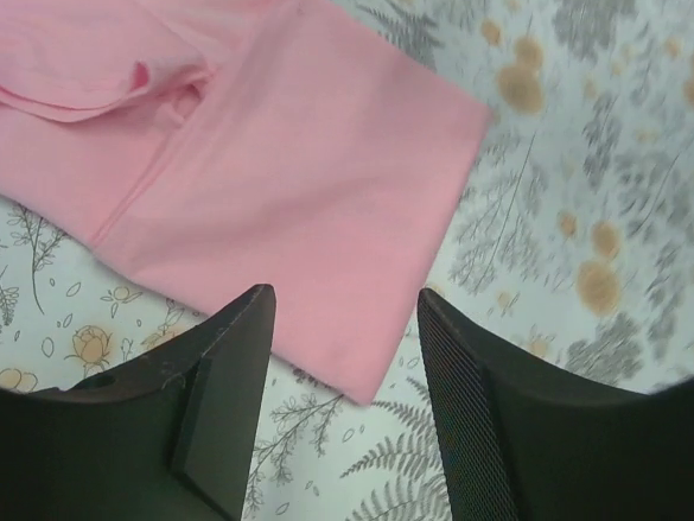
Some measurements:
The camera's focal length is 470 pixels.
The distance from the gripper fingertips to the pink cloth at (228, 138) is what?
=> Approximately 180 millimetres
